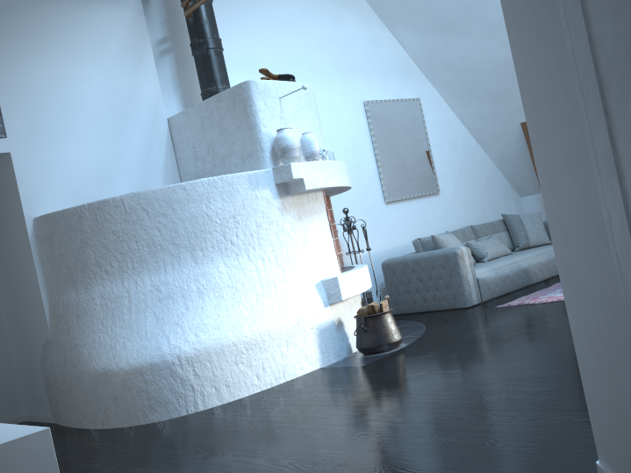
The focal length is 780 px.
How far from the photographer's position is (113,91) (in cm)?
669

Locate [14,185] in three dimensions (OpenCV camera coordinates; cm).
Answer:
(-230, -39, 611)

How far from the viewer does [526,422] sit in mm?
3340

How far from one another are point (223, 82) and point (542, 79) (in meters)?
5.14

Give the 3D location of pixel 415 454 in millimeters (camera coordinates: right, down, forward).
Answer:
(422, 917, 3259)

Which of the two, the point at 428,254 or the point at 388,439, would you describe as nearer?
the point at 388,439

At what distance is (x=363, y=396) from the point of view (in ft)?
15.2

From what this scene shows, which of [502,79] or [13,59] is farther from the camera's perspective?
[502,79]

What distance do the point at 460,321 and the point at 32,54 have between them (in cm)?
416

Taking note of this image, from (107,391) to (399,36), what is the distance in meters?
5.78

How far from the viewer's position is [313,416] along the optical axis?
4404 mm

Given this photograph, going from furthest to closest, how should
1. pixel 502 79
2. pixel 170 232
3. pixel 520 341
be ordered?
pixel 502 79
pixel 170 232
pixel 520 341

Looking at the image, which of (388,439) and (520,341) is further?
(520,341)

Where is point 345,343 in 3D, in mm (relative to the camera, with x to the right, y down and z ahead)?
(245, 873, 6346)

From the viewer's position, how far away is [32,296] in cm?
620

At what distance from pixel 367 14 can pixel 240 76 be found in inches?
84.9

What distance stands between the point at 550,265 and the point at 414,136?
223cm

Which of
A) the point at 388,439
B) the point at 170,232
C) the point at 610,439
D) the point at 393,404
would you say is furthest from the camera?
the point at 170,232

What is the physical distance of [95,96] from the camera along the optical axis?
6576 mm

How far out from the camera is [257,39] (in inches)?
316

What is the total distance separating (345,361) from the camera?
611 cm

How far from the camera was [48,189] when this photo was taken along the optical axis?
20.4 feet

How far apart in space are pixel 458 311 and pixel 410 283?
77 cm
